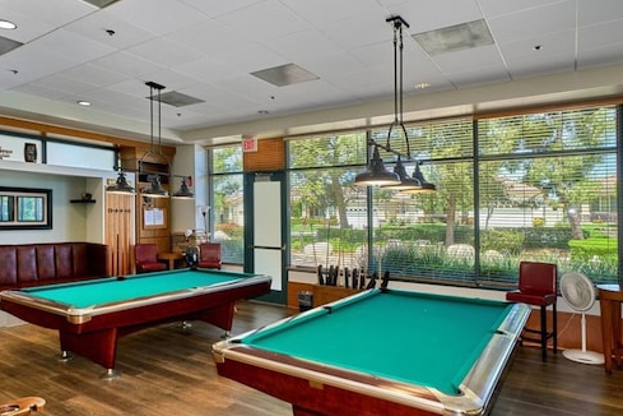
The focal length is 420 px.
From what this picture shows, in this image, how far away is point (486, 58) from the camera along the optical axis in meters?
4.18

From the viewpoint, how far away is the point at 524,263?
489 centimetres

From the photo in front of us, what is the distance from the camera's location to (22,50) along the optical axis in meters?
3.84

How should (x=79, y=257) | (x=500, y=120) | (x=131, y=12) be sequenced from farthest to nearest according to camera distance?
(x=79, y=257), (x=500, y=120), (x=131, y=12)

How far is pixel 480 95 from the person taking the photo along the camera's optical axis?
16.6 ft

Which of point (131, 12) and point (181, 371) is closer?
point (131, 12)

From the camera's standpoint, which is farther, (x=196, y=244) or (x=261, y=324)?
(x=196, y=244)

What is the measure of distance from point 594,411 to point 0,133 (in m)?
7.57

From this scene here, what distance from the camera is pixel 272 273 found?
285 inches

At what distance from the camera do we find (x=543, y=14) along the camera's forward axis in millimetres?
3318

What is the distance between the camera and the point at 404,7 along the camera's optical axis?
3.18m

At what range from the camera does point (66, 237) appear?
22.8 feet

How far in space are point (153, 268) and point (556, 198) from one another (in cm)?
588

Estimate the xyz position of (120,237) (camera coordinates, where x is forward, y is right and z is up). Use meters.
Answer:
(7.02, -3.26, -0.51)

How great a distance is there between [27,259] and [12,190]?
1061 millimetres

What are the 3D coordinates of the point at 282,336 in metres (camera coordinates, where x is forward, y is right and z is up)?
(2.57, -0.18, -0.80)

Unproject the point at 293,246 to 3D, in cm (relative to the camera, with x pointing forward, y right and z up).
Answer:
(715, -31, -67)

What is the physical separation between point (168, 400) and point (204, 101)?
3792 mm

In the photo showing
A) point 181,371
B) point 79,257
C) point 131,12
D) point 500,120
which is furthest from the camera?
point 79,257

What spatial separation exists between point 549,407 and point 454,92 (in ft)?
11.5

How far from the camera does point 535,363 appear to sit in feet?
14.3

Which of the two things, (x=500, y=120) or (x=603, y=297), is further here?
(x=500, y=120)

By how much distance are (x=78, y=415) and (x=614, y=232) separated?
5572mm
